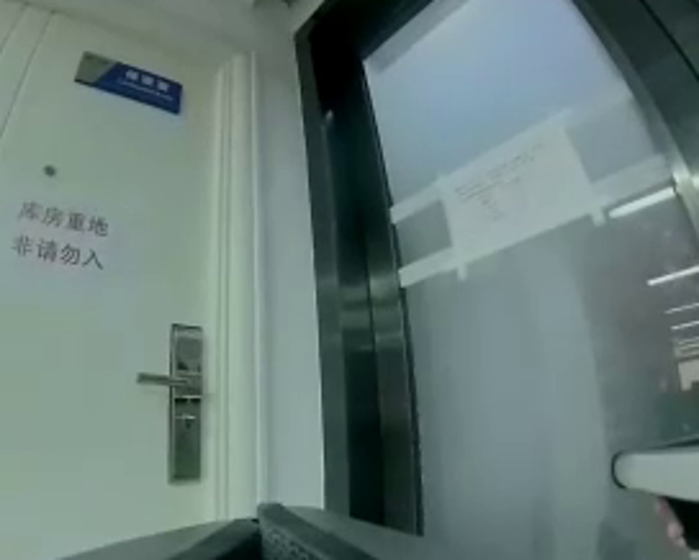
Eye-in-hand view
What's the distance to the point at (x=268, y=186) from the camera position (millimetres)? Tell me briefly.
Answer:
The point at (x=268, y=186) has a depth from the camera of 1083mm.
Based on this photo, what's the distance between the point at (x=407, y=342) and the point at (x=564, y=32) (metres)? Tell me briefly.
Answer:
Measured in 3D, the distance from the point at (x=407, y=342) to the point at (x=564, y=32) is 0.864m.
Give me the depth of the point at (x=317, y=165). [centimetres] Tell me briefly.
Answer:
The distance between the lens and the point at (x=317, y=165) is 122.2cm.
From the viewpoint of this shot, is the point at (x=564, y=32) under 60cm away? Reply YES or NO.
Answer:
NO
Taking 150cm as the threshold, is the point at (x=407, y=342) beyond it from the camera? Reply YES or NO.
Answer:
NO
